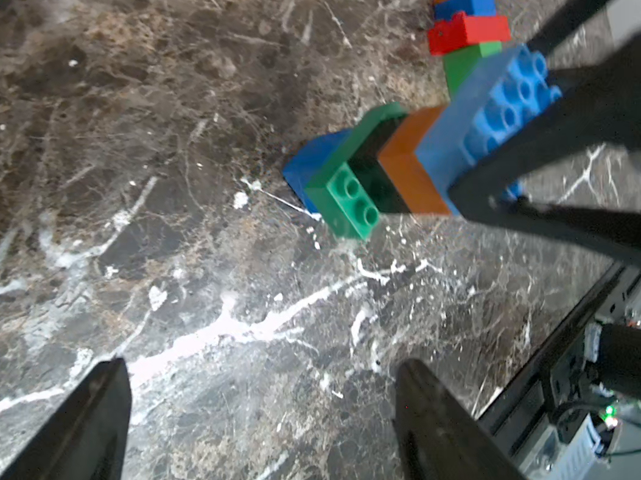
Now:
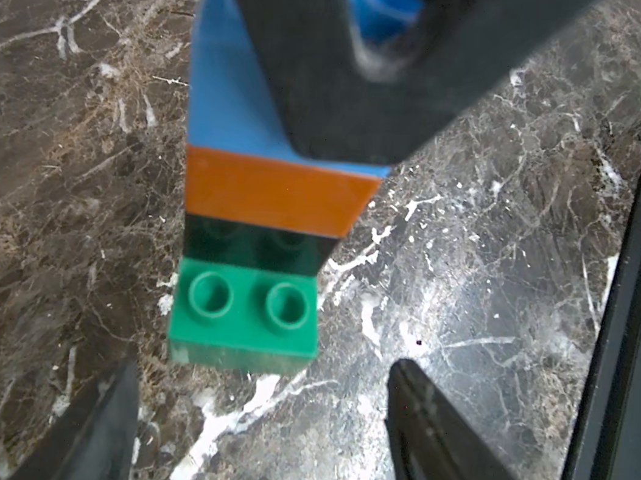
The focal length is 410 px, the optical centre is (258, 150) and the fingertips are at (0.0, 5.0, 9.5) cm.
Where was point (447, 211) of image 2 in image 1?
[439, 284]
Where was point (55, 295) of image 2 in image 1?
[162, 119]
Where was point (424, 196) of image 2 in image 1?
[434, 263]
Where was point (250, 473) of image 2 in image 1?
[230, 378]
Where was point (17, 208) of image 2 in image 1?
[170, 13]
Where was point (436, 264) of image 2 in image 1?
[415, 316]
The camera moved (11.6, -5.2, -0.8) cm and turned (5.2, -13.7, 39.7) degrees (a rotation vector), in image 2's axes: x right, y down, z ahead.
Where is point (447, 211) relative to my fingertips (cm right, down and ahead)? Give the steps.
Match in image 1: (439, 284)
Lens distortion: small
Corrected for the turn = (439, 284) rotated by (-5.2, 13.7, -39.7) degrees = (642, 136)
Disparity in x = 642 - 447 = 195 px
Pixels from centre = 642 - 258 = 384 px
Depth = (focal length × move right - pixels from centre × move ahead) / disparity = (410 × 11.6 - 384 × (-0.8)) / 195 = (4756 - (-307.2)) / 195 = 5063.2 / 195 = 26.0 cm
Right of the camera ≈ 12.0 cm
Down from the camera ≈ 3.6 cm
From the fingertips = (right, down, depth) - fingertips = (12.0, 3.6, 26.0) - (0.0, 5.0, 9.5) = (12.0, -1.4, 16.5) cm
Would the fingertips close on that exact spot? no
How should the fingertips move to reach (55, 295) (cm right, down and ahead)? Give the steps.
Match in image 1: (162, 119)
Lens distortion: small
Corrected for the turn = (162, 119) rotated by (-5.2, 13.7, -39.7) degrees = (269, 188)
Disparity in x = 269 - 55 = 214 px
Pixels from centre = 269 - 258 = 11 px
Depth = (focal length × move right - pixels from centre × move ahead) / disparity = (410 × 11.6 - 11 × (-0.8)) / 214 = (4756 - (-8.8)) / 214 = 4764.8 / 214 = 22.3 cm
Right of the camera ≈ -11.1 cm
Down from the camera ≈ 7.4 cm
From the fingertips = (right, down, depth) - fingertips = (-11.1, 7.4, 22.3) - (0.0, 5.0, 9.5) = (-11.1, 2.4, 12.8) cm
Would the fingertips close on that exact spot? no
